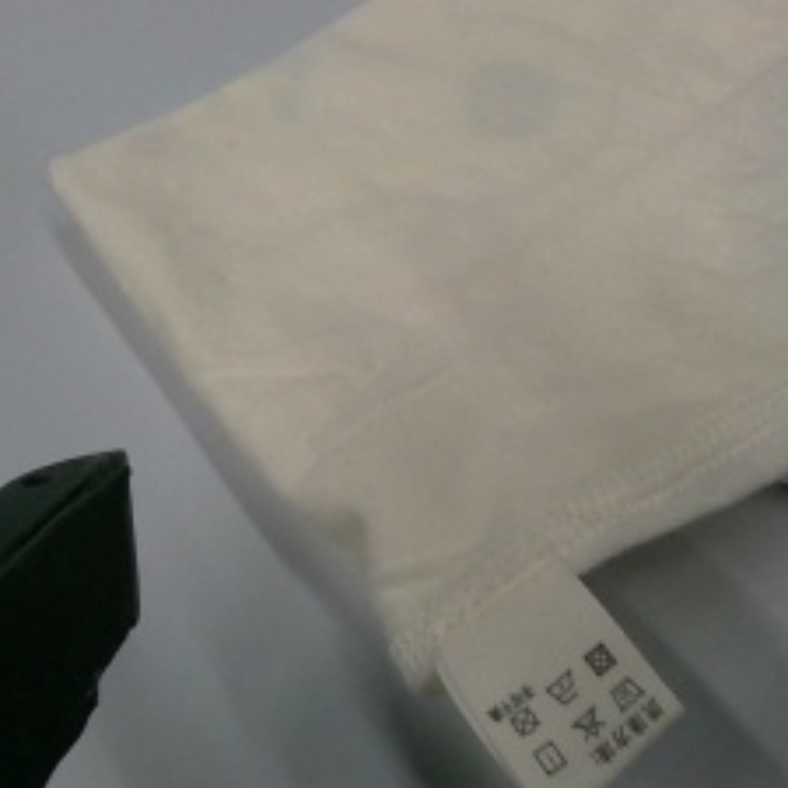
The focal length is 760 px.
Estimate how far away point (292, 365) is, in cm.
12.6
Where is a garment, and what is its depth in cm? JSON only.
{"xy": [548, 253], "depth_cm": 13.6}
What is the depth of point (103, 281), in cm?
15.6
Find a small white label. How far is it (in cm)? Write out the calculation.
Pixel: (562, 695)
Edge pixels: (492, 610), (618, 768)
Size in pixels = √((618 - 492)² + (768 - 610)²) = 202 px
Real size ≈ 2.1 cm
Depth = focal length · real size / size in pixels = 760 · 2.1 / 202 = 7.9 cm
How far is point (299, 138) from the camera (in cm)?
16.1
